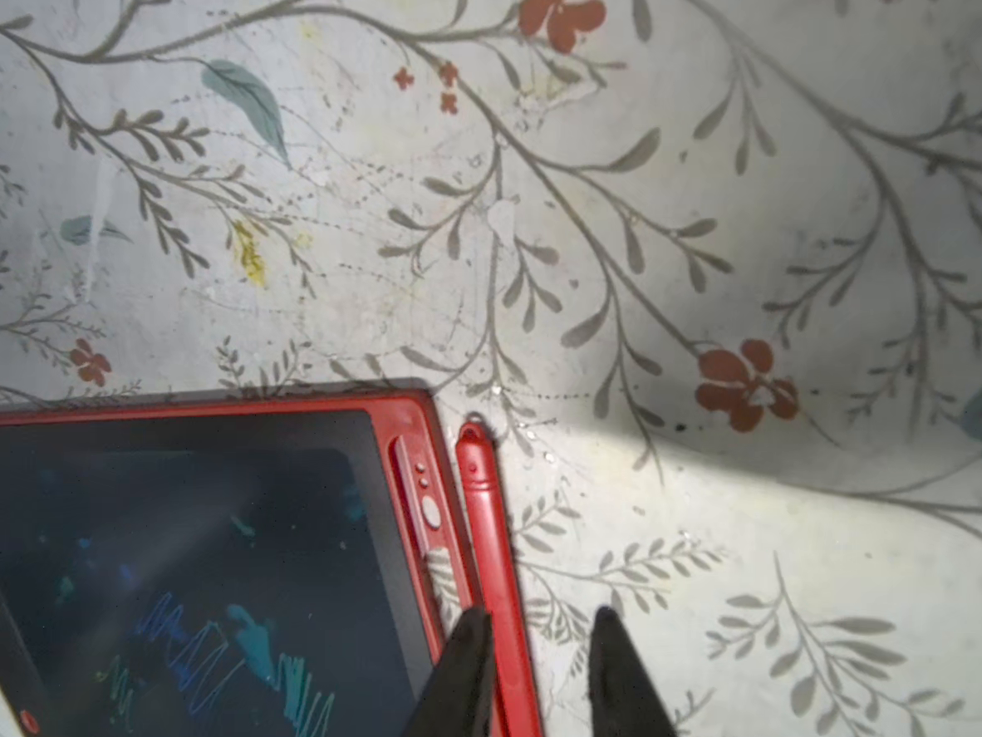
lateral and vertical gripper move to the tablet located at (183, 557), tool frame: Left 0.110 meters, down 0.047 meters.
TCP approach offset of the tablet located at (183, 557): 0.058 meters.
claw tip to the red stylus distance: 0.043 meters.
